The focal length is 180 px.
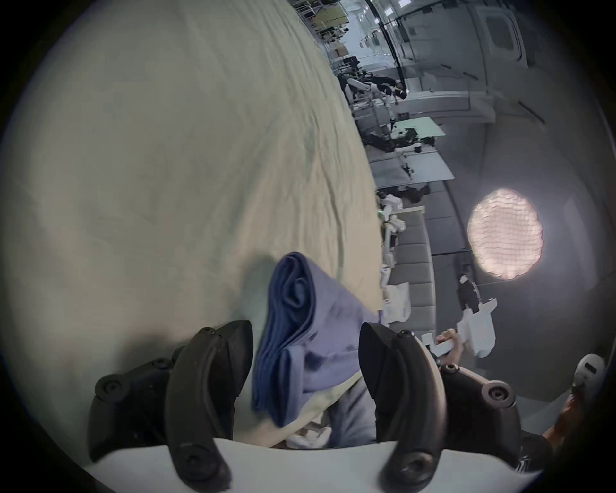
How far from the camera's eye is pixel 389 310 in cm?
100.1

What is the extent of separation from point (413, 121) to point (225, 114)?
5.04 metres

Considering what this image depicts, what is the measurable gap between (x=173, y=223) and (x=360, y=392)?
66.4 cm

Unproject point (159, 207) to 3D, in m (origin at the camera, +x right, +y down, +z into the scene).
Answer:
(-0.065, -0.017, 0.061)

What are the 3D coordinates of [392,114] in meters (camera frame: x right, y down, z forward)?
(2.522, -3.991, 4.141)

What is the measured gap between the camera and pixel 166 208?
2.53 inches

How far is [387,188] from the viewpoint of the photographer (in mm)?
2843

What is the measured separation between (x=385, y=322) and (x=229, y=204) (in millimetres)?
1199

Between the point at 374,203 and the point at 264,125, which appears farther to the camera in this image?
the point at 374,203

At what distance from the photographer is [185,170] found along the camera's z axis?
72 millimetres

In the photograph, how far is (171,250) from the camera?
6.7cm

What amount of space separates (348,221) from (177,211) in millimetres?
322

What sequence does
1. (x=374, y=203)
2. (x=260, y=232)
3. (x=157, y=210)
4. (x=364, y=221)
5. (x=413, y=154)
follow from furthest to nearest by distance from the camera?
1. (x=413, y=154)
2. (x=374, y=203)
3. (x=364, y=221)
4. (x=260, y=232)
5. (x=157, y=210)

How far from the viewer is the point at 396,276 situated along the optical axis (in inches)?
47.61

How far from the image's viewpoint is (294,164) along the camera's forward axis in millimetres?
175

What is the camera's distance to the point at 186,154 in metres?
0.07

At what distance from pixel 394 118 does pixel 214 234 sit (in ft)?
20.74

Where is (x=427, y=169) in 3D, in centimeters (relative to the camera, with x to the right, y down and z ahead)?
(211.6, -138.5, 260.4)

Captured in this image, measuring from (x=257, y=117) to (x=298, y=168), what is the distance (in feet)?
0.23

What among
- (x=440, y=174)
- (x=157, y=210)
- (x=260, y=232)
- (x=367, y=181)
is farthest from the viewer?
(x=440, y=174)

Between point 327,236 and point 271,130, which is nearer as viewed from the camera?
point 271,130

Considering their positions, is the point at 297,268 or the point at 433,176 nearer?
the point at 297,268

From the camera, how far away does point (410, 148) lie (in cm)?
218.7
